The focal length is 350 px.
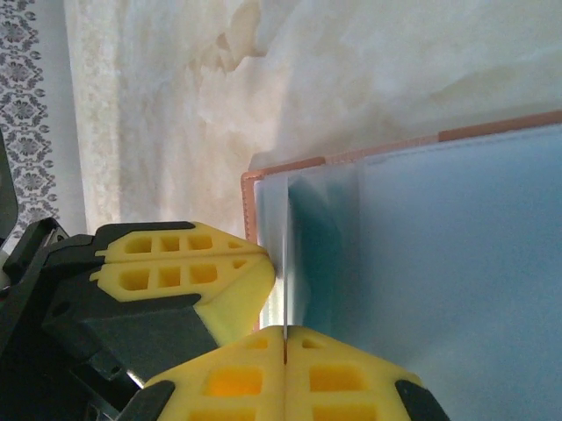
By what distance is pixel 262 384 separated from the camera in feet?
0.209

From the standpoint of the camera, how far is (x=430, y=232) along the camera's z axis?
0.307 feet

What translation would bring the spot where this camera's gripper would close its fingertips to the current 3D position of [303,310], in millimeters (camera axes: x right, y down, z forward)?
(9, 5, 51)

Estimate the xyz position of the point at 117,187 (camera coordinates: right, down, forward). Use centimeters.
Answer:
(-18.5, -3.0, 38.7)

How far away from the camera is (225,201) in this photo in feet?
0.628

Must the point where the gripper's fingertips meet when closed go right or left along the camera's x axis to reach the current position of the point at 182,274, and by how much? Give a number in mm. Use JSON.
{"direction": "left", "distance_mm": 36}

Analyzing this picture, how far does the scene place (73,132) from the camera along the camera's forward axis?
1.993 ft

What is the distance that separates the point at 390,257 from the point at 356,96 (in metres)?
0.053

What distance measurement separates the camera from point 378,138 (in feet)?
0.352

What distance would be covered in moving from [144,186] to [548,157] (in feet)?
0.967

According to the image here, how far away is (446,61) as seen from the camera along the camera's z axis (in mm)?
88

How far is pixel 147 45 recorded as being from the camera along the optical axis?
0.261 m

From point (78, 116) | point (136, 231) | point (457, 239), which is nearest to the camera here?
point (457, 239)

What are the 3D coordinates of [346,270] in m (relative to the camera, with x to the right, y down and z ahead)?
(0.023, 0.020, 0.121)

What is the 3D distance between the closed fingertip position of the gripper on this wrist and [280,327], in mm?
9

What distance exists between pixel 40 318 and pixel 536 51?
6.09 inches

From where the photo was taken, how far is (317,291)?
13.6 centimetres

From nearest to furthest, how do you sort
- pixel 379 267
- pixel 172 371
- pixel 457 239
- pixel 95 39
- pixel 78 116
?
1. pixel 172 371
2. pixel 457 239
3. pixel 379 267
4. pixel 95 39
5. pixel 78 116

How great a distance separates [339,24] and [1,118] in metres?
0.650

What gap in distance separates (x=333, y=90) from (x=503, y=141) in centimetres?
5.9

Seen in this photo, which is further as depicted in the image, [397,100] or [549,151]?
[397,100]

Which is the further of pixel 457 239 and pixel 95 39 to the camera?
pixel 95 39

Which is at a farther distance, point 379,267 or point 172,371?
point 379,267

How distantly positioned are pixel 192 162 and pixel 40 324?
0.131 metres

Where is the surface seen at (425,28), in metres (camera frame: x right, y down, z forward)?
(0.039, -0.050, 0.092)

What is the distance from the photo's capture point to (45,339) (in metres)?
0.110

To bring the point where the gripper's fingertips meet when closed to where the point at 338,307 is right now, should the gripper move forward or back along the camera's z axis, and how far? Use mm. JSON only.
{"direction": "forward", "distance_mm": 34}
